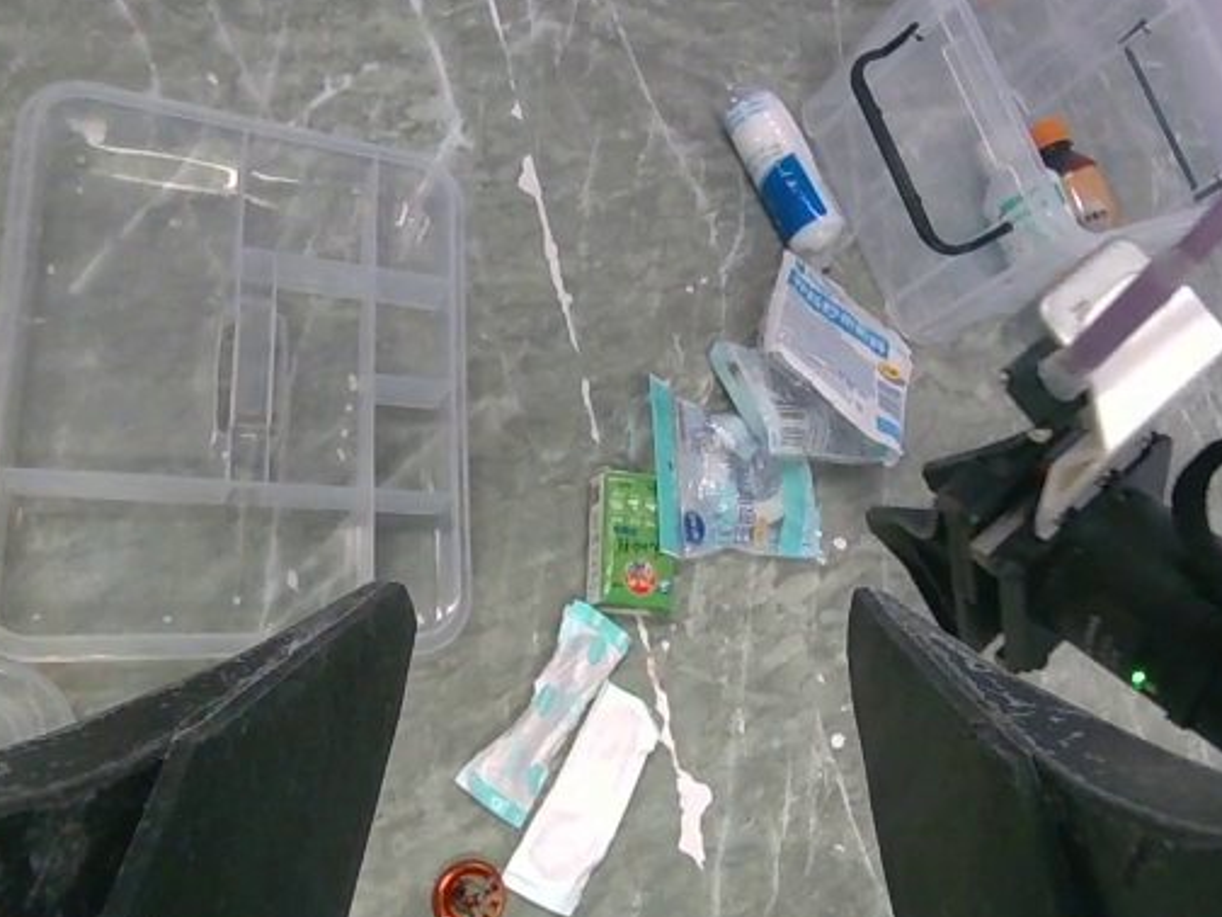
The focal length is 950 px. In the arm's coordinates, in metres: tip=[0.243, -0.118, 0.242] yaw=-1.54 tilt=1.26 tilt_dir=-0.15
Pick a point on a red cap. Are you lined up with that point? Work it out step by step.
Red cap: at (466, 896)
Where the gripper would land if it went straight down: (374, 737)
Error right in the image ~ 0.037 m
Error up in the image ~ -0.055 m
Image right, in the arm's axes = (cos(yaw), sin(yaw)) = (cos(-1.54), sin(-1.54)) = (0.031, -1.000)
Image up, in the arm's axes = (-sin(yaw), cos(yaw)) = (1.000, 0.031)
Move = error right * image right + error up * image up = 0.037 * (0.031, -1.000) + (-0.055) * (1.000, 0.031) = (-0.054, -0.039) m
Target = tip + move = (0.243, -0.118) + (-0.054, -0.039) = (0.189, -0.157) m
Length of the move = sqrt((-0.054)**2 + (-0.039)**2) = 0.067 m
Lined up (within 0.02 m)? 0.067 >= 0.02, so no
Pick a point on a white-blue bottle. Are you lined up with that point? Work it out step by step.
White-blue bottle: at (784, 171)
Where the gripper would land if it went straight down: (374, 737)
Error right in the image ~ 0.168 m
Error up in the image ~ 0.283 m
Image right, in the arm's axes = (cos(yaw), sin(yaw)) = (cos(-1.54), sin(-1.54)) = (0.031, -1.000)
Image up, in the arm's axes = (-sin(yaw), cos(yaw)) = (1.000, 0.031)
Move = error right * image right + error up * image up = 0.168 * (0.031, -1.000) + 0.283 * (1.000, 0.031) = (0.288, -0.159) m
Target = tip + move = (0.243, -0.118) + (0.288, -0.159) = (0.531, -0.277) m
Length of the move = sqrt(0.288**2 + (-0.159)**2) = 0.329 m
Lined up (within 0.02 m)? 0.329 >= 0.02, so no
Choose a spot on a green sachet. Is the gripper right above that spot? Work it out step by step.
Green sachet: at (634, 542)
Where the gripper would land if it went straight down: (374, 737)
Error right in the image ~ 0.093 m
Error up in the image ~ 0.080 m
Image right, in the arm's axes = (cos(yaw), sin(yaw)) = (cos(-1.54), sin(-1.54)) = (0.031, -1.000)
Image up, in the arm's axes = (-sin(yaw), cos(yaw)) = (1.000, 0.031)
Move = error right * image right + error up * image up = 0.093 * (0.031, -1.000) + 0.080 * (1.000, 0.031) = (0.083, -0.091) m
Target = tip + move = (0.243, -0.118) + (0.083, -0.091) = (0.326, -0.209) m
Length of the move = sqrt(0.083**2 + (-0.091)**2) = 0.123 m
Lined up (within 0.02 m)? 0.123 >= 0.02, so no
